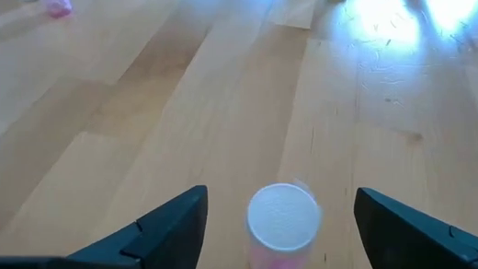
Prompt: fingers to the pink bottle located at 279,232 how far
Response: 0.012 meters

